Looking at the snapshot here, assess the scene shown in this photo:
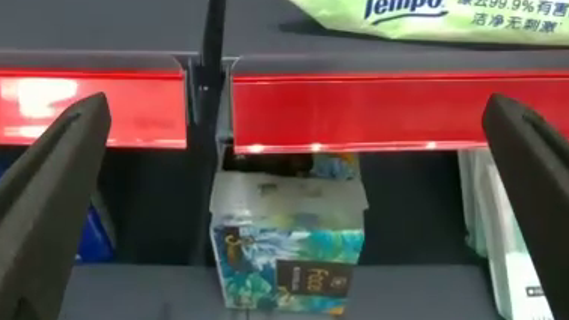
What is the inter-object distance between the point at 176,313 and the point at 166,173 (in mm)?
196

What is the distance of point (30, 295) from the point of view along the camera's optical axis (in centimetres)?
8.1

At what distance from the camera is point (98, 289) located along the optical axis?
599mm

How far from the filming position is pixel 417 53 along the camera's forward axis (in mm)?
236

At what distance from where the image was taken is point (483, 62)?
9.19 inches

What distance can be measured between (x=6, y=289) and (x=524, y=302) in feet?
1.929

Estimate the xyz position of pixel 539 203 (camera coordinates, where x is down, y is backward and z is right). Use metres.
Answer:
(0.009, -0.104, 0.052)

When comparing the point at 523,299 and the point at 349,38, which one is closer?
the point at 349,38

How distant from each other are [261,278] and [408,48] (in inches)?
13.18

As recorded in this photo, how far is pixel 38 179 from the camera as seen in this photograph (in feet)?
0.295

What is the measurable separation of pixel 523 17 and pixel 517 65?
0.076 feet

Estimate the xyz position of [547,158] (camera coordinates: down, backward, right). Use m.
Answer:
(0.000, -0.103, 0.053)

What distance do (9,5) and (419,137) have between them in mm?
228

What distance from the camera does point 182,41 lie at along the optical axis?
0.786 feet

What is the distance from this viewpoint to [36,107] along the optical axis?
0.772 ft

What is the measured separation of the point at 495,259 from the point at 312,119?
441mm

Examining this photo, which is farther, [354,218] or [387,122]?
[354,218]

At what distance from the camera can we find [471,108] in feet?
0.790

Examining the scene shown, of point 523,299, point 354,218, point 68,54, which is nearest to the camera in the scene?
point 68,54

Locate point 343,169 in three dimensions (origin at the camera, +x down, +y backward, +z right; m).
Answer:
(0.008, -0.463, 0.054)

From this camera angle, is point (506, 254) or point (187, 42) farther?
point (506, 254)

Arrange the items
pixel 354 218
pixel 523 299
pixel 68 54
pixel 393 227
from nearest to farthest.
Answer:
1. pixel 68 54
2. pixel 354 218
3. pixel 523 299
4. pixel 393 227

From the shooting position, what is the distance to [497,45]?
9.40 inches
